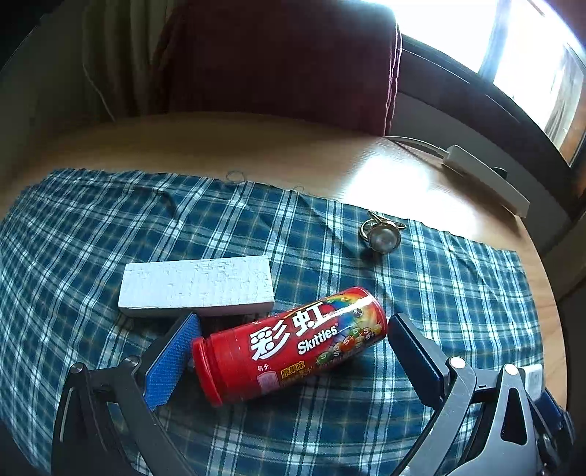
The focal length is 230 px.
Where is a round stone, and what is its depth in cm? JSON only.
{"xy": [381, 238], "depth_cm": 14.8}
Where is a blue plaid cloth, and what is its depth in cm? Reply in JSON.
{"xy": [110, 227], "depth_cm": 13.9}
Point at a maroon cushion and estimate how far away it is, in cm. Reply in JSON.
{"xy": [277, 62], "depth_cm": 26.2}
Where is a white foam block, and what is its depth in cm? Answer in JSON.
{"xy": [198, 285], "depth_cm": 11.0}
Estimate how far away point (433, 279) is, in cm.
15.1
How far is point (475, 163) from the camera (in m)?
0.24
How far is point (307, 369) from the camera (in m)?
0.09
